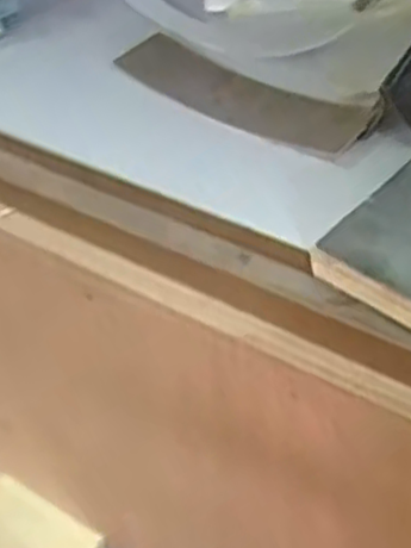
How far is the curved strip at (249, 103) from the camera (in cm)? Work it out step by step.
Edge pixels: (115, 60), (366, 137)
Actual size: about 17.7 cm
Size in the image = sqrt((366 - 115)^2 + (137 - 60)^2) = 263 px
Focal length: about 830 px
Distance from the camera = focal length * actual size / size in the image = 830 * 17.7 / 263 = 55.9 cm
